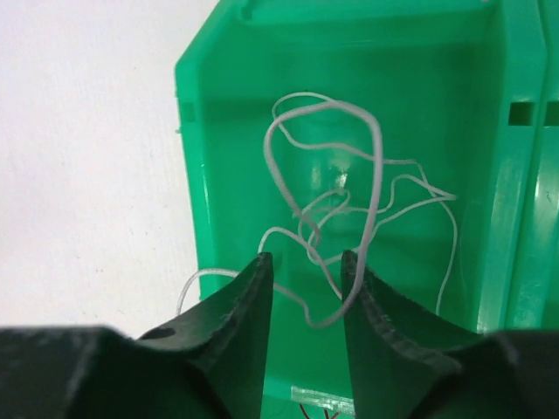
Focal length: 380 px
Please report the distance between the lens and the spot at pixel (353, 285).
11 centimeters
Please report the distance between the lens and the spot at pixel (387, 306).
9 centimeters
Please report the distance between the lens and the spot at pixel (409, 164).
19 centimeters
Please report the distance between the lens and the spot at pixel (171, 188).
26 centimeters
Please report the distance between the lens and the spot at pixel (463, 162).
18 centimeters
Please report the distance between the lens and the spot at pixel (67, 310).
35 centimeters
